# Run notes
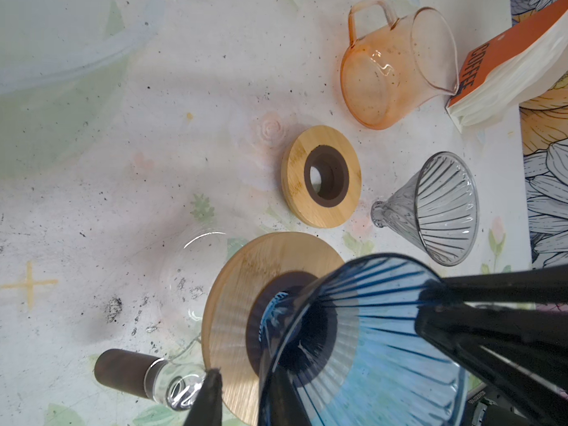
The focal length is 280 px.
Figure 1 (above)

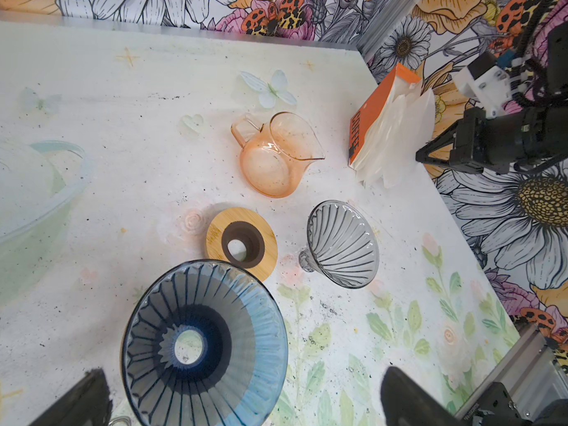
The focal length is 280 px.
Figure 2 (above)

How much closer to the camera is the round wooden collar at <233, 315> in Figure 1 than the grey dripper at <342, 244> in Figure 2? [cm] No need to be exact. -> 26 centimeters.
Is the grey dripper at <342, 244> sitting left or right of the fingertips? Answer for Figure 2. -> Right.
